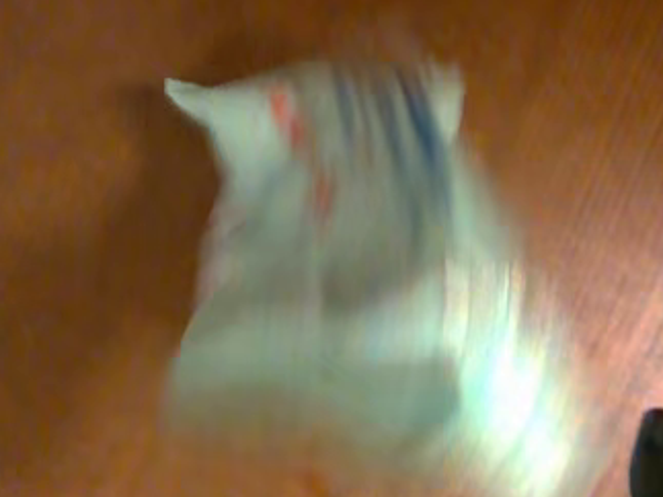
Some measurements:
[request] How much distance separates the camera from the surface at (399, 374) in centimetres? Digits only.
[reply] 20.5
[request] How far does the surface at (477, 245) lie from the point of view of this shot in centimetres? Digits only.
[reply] 20.9
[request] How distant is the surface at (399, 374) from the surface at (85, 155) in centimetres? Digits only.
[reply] 11.7
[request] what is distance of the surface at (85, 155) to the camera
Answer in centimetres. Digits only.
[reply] 20.1
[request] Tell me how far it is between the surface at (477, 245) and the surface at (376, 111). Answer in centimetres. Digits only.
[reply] 5.2
